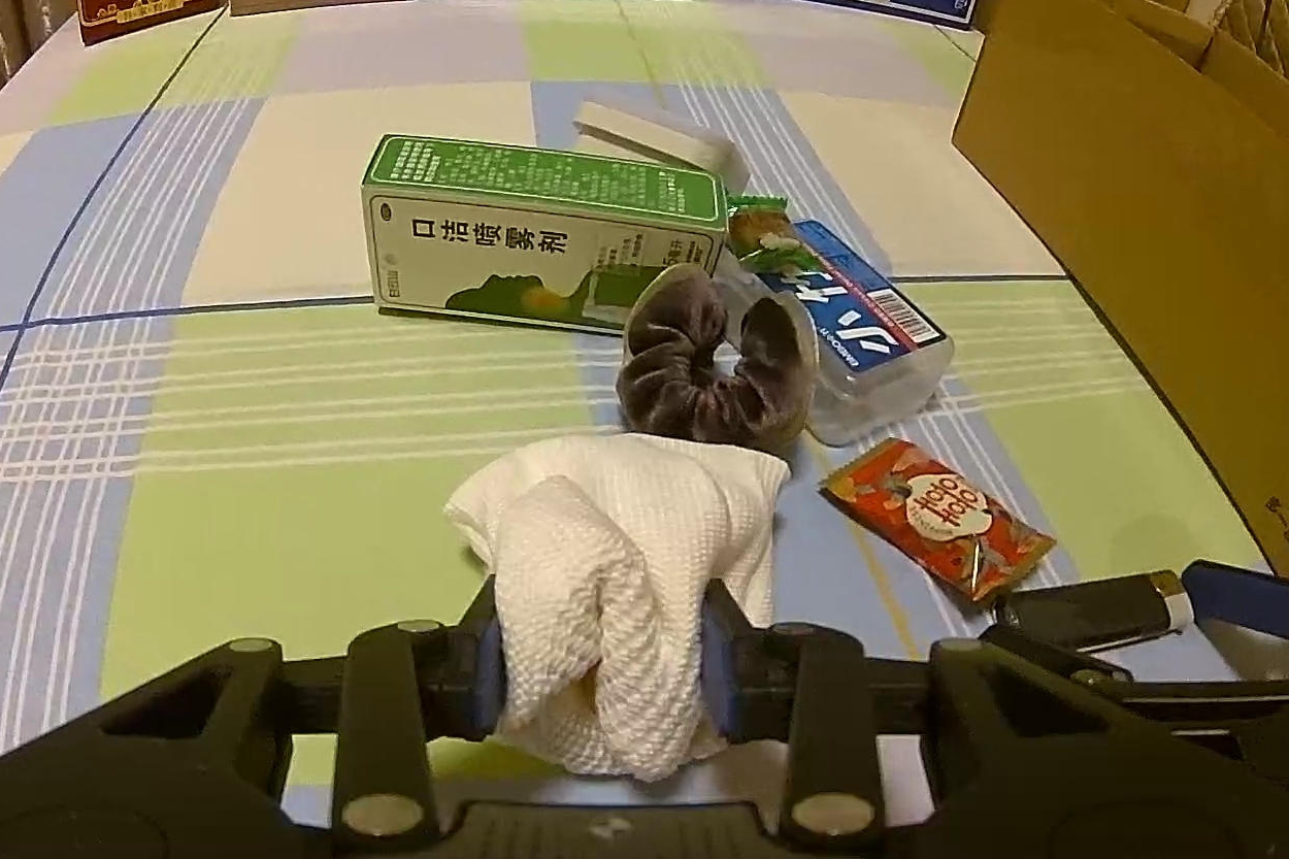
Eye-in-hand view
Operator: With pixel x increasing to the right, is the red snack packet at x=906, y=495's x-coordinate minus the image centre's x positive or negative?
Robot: positive
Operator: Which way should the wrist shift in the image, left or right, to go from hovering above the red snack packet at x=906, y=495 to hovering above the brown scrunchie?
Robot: left
